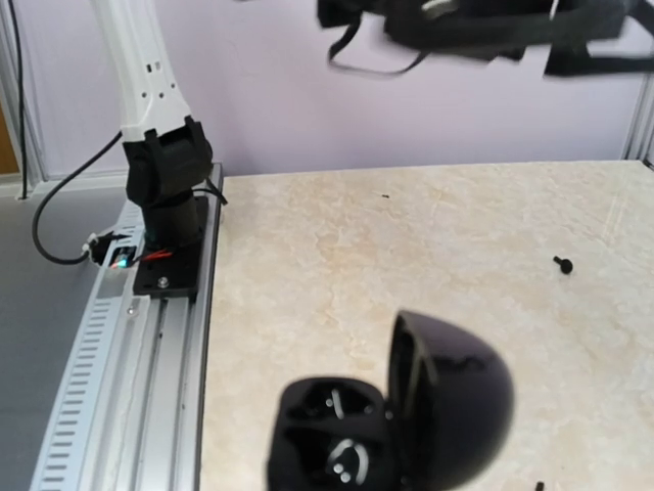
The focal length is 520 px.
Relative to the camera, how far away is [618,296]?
527 millimetres

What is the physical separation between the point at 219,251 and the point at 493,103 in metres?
0.495

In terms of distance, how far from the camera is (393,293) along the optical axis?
0.540m

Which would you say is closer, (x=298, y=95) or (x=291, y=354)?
(x=291, y=354)

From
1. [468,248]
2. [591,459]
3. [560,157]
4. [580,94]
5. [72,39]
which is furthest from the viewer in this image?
[560,157]

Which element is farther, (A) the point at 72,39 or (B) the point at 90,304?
(A) the point at 72,39

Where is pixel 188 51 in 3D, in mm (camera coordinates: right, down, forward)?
(-188, -273, 697)

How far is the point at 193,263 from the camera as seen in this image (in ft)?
1.860

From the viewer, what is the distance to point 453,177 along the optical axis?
75.3 centimetres

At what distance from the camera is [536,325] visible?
0.493 metres

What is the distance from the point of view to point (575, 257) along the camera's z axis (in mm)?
587

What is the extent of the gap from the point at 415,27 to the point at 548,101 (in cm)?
72.4

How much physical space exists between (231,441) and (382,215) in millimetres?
368

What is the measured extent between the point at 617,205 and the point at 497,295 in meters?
0.309

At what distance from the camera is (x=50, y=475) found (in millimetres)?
356

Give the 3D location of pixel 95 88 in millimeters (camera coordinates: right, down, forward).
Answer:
(-329, -229, 706)

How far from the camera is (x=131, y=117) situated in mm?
488

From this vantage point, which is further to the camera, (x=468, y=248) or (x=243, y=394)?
(x=468, y=248)

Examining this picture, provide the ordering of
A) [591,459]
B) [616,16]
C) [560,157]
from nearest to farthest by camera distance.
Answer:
[616,16]
[591,459]
[560,157]

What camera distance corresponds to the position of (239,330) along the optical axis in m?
0.494

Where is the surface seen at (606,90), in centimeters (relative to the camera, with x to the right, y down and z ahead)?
(48.4, -26.4, 80.2)

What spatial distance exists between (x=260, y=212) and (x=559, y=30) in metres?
0.540

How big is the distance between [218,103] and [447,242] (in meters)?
0.390
